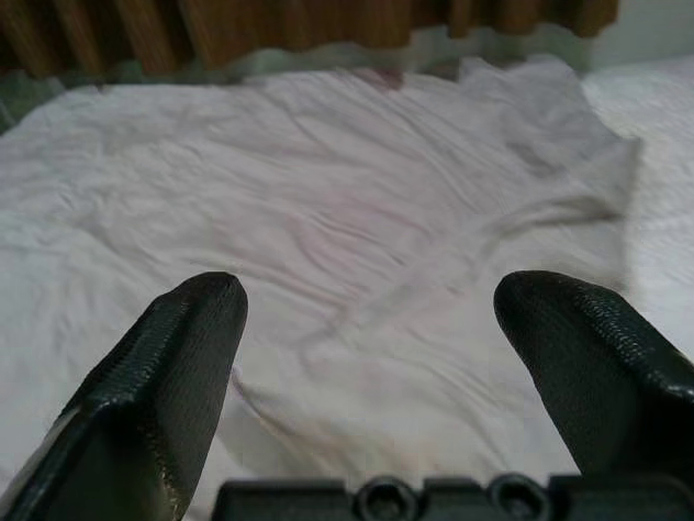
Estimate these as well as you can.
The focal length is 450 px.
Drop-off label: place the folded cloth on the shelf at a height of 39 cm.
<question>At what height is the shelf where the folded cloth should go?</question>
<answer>The folded cloth should go on the shelf at a height of 39 cm.</answer>
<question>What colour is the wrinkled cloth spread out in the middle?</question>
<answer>Whitish, with faint pinkish patches</answer>
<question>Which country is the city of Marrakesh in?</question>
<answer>Morocco</answer>
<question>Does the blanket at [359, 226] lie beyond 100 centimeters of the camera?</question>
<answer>No.</answer>
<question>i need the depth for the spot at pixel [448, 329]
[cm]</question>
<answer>Approx. 39.5 centimeters.</answer>
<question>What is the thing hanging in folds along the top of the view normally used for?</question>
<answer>It is normally used to cover a window and block light or give privacy.</answer>
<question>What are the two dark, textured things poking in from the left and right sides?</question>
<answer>The gripper's fingers</answer>
